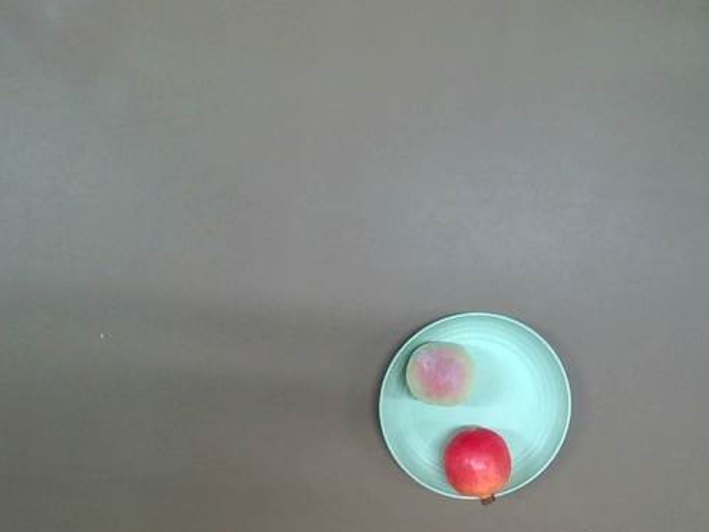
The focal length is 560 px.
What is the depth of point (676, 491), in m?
0.695
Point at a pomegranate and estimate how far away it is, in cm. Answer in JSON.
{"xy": [477, 458], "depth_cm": 61.7}
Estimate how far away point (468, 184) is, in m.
0.637
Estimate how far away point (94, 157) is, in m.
0.624
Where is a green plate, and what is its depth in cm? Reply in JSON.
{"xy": [521, 397], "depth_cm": 66.8}
